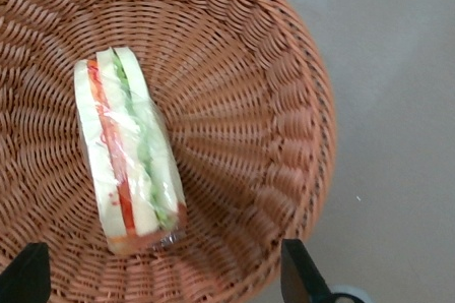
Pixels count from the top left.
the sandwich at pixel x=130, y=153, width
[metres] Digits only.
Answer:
0.052
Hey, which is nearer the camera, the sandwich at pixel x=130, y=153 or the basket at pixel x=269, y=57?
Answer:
sandwich
